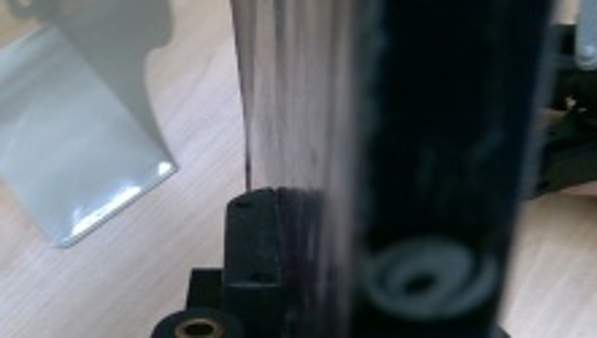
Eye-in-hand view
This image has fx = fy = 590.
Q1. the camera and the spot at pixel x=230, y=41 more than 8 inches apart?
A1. Yes

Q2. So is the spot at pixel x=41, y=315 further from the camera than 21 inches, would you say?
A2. No

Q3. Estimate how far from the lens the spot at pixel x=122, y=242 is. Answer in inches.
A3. 12.7

